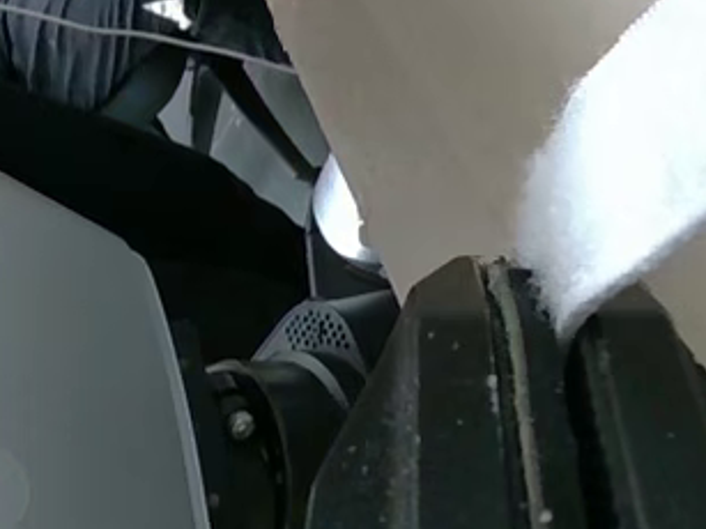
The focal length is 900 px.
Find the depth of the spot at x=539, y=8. I'd say 16.5 centimeters.
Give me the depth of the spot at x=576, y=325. Close to 7.1 centimeters.
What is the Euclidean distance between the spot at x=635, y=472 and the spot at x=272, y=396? Best guess: 23.3 centimeters.
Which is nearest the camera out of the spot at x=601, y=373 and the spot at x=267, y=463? The spot at x=601, y=373, it seems.
